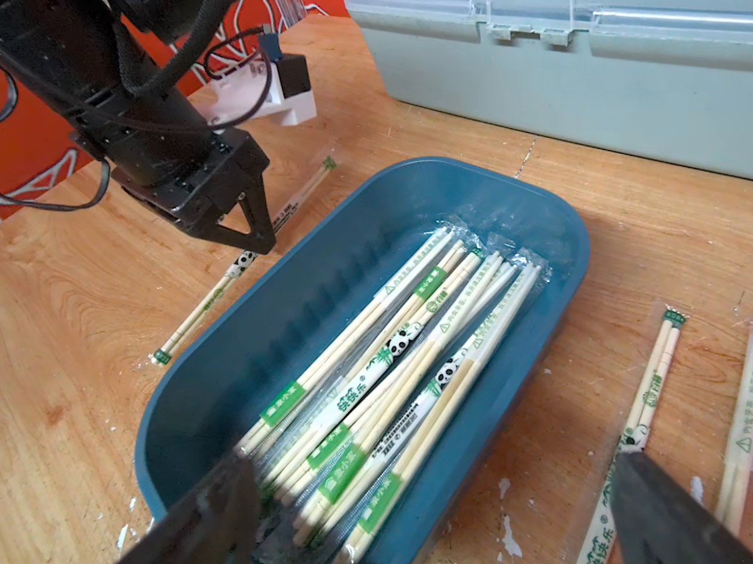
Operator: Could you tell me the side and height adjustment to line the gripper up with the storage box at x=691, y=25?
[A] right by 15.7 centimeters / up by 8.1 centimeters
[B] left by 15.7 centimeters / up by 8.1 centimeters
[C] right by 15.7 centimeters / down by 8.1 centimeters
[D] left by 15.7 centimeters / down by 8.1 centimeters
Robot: [A] right by 15.7 centimeters / up by 8.1 centimeters
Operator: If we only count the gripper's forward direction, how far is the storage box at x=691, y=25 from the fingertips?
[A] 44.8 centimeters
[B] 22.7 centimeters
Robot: [B] 22.7 centimeters
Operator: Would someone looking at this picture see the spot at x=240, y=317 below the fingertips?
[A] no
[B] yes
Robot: [A] no
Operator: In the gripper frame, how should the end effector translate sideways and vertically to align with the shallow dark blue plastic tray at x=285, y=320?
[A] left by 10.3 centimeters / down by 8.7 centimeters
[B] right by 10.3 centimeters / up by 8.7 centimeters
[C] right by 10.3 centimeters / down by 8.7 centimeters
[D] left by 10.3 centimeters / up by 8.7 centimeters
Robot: [A] left by 10.3 centimeters / down by 8.7 centimeters
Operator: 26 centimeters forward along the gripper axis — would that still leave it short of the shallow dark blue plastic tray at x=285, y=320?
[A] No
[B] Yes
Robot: [A] No
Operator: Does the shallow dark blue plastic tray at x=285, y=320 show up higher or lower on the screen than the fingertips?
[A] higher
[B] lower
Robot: [A] higher
